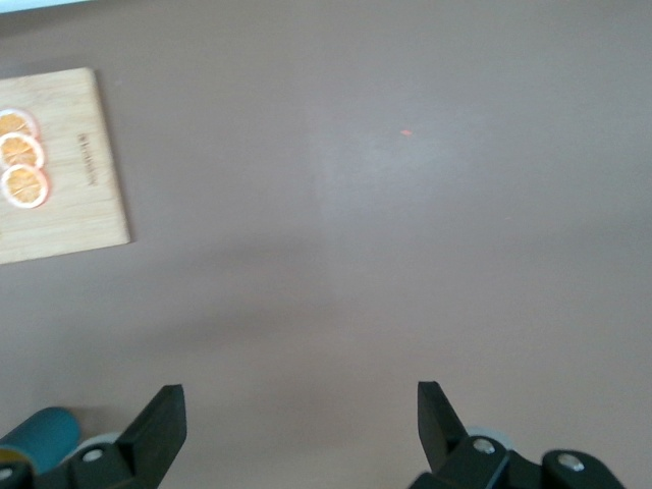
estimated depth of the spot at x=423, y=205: 56.7 cm
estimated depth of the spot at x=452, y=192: 56.7 cm
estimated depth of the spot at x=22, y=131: 51.9 cm
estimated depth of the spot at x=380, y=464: 61.1 cm
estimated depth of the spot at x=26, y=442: 50.5 cm
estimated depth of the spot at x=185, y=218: 55.7 cm
